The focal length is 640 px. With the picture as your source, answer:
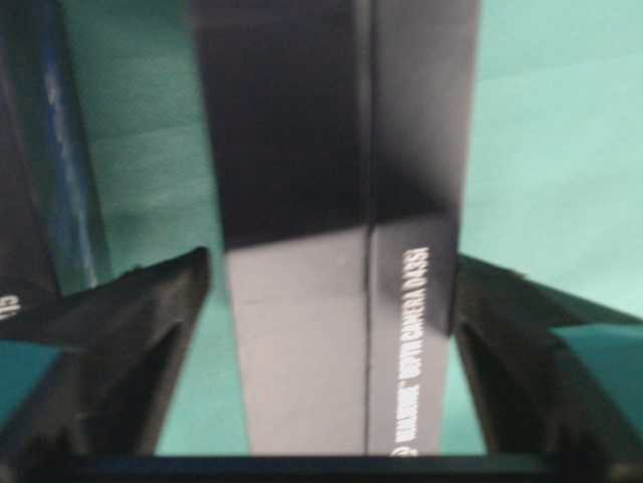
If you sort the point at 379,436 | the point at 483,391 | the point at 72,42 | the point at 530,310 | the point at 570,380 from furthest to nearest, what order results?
1. the point at 72,42
2. the point at 379,436
3. the point at 483,391
4. the point at 530,310
5. the point at 570,380

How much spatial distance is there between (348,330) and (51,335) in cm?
6.0

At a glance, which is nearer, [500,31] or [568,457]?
[568,457]

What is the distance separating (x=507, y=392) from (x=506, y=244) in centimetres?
14.3

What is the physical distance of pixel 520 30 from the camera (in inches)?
8.56

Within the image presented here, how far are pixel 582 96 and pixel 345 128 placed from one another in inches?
6.17

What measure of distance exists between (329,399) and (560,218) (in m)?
0.16

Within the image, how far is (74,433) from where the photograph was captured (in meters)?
0.10

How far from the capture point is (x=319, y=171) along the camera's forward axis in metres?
0.12

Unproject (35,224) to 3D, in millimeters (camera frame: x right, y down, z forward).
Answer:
(-50, -2, 114)

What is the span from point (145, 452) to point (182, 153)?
0.360ft

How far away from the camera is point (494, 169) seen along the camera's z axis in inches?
9.59

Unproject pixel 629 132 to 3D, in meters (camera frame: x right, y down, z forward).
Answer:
(0.124, -0.041, 0.250)

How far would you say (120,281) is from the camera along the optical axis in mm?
131

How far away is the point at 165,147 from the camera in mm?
208

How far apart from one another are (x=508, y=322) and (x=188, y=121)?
0.13 meters

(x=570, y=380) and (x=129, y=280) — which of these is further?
(x=129, y=280)

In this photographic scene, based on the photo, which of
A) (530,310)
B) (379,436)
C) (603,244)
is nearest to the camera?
(530,310)

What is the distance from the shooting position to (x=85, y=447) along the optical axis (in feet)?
0.34

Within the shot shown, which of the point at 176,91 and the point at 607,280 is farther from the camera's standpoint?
the point at 607,280

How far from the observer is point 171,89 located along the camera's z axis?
0.20m

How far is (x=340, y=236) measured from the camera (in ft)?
0.41

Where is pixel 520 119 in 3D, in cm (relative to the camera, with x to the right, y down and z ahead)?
(7.7, -4.3, 23.5)
